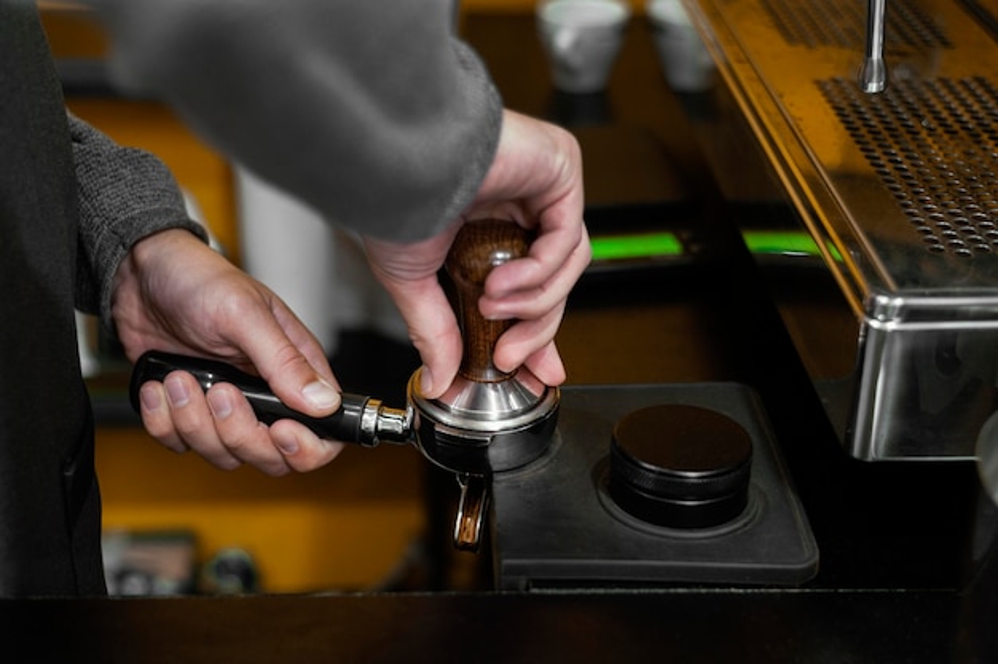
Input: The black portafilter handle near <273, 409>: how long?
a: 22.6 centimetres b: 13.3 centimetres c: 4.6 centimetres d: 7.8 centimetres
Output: b
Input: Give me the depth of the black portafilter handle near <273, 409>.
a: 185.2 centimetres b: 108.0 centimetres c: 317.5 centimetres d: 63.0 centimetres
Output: b
